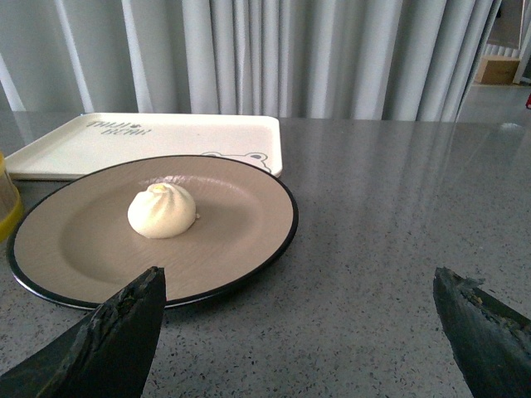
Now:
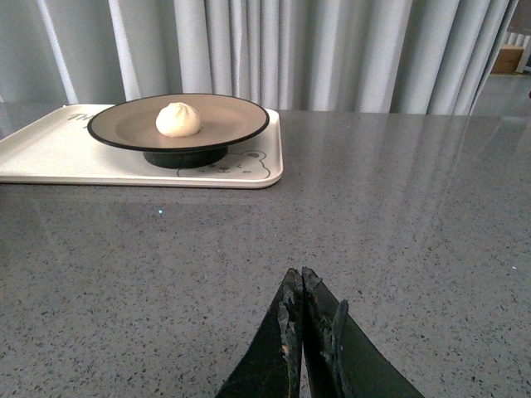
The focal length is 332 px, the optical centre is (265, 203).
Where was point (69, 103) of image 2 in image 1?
[85, 111]
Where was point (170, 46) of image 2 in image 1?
[179, 59]
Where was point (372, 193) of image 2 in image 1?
[361, 188]
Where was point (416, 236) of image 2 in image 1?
[398, 222]
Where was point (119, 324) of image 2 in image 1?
hidden
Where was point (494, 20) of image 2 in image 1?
[474, 33]
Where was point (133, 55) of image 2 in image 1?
[145, 67]
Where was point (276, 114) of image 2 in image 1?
[276, 121]
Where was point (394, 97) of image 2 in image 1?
[386, 104]
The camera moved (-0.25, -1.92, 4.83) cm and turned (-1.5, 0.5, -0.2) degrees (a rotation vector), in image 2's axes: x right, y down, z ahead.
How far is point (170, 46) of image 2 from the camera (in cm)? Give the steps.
Match in image 1: (179, 59)
Lens distortion: small
With the camera's turn undone = (179, 59) rotated by (1.5, -0.5, 0.2) degrees = (175, 48)
Disparity in x = 175 - 170 = 5 px, too small to triangulate
Depth by eye ~ 62.3 cm
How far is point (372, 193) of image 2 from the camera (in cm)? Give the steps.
Match in image 1: (361, 188)
Lens distortion: small
With the camera's turn undone = (361, 188) rotated by (1.5, -0.5, 0.2) degrees = (358, 180)
Disparity in x = 358 - 372 = -14 px
Pixels from centre = 358 - 265 = 93 px
Depth = (focal length * move right - pixels from centre * move ahead) / disparity = (332 * (-0.25) - 93 * 4.83) / (-14) = (-83 - 449.19) / (-14) = -532.19 / (-14) = 38.0 cm
